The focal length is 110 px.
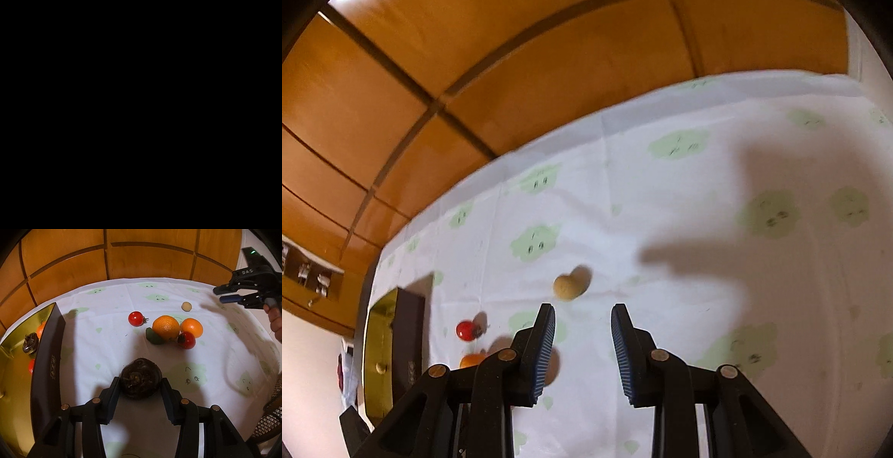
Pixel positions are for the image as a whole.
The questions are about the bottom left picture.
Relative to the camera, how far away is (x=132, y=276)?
1.206 feet

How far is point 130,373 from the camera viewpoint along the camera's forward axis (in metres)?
0.105

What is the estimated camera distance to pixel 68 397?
0.106 meters

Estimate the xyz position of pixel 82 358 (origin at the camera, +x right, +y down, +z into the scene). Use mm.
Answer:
(-83, 10, 141)

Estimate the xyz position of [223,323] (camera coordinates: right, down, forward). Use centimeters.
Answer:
(22.1, -7.4, 21.7)

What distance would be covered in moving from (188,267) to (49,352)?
1.918 ft

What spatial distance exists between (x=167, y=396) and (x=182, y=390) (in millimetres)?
46

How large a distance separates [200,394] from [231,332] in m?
0.204

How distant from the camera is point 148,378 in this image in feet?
0.334

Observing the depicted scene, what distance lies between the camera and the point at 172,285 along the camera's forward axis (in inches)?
12.97

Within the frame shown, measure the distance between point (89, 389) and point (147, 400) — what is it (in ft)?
0.233

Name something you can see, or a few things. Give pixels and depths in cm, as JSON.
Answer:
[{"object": "cherry tomato", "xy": [136, 318], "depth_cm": 17.1}, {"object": "dark brown round fruit", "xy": [141, 375], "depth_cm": 10.3}, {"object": "small tan fruit", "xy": [187, 306], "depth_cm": 22.1}, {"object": "gold tray", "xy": [47, 352], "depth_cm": 10.1}, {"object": "red tomato", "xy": [187, 340], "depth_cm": 14.6}]

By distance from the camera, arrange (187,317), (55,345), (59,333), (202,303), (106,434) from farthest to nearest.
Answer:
1. (202,303)
2. (187,317)
3. (59,333)
4. (55,345)
5. (106,434)

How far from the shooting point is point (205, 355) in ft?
0.508

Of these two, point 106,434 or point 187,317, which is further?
point 187,317

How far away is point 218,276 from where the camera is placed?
15.38 inches

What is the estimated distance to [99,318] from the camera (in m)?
0.196

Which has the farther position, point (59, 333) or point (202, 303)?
point (202, 303)
